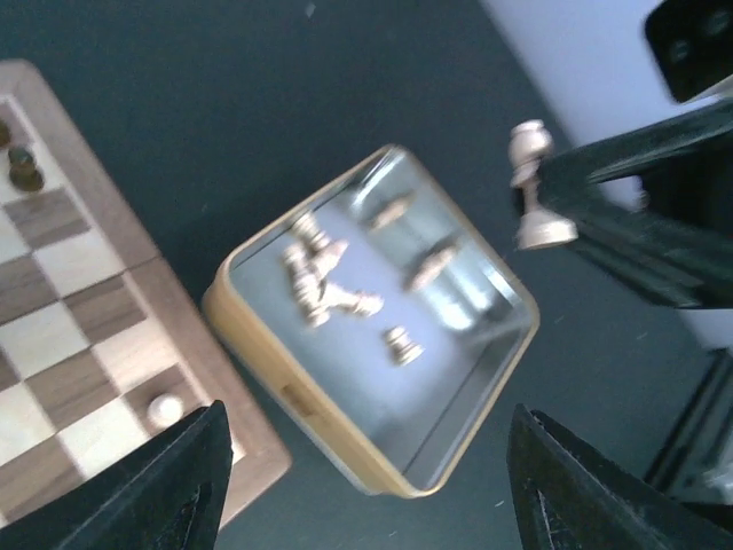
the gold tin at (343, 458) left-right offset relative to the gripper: 1.8 cm left.
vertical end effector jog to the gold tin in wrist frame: 15.2 cm down.
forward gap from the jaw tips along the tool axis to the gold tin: 13.2 cm.
